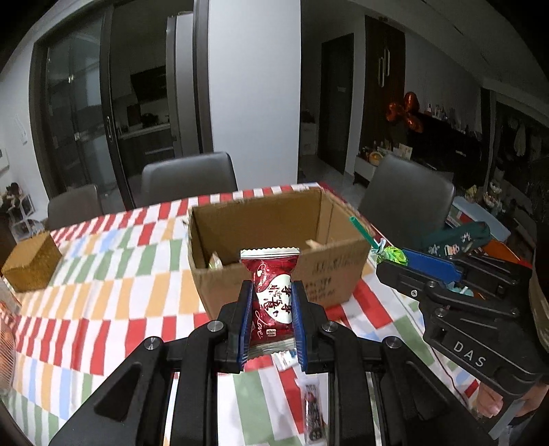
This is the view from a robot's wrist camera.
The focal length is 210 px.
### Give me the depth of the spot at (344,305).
It's 13.2 in away.

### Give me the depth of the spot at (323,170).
It's 116.5 in away.

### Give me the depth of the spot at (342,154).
It's 108.6 in away.

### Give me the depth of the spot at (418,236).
It's 25.6 in away.

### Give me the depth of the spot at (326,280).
It's 10.6 in away.

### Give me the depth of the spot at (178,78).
It's 42.2 in away.

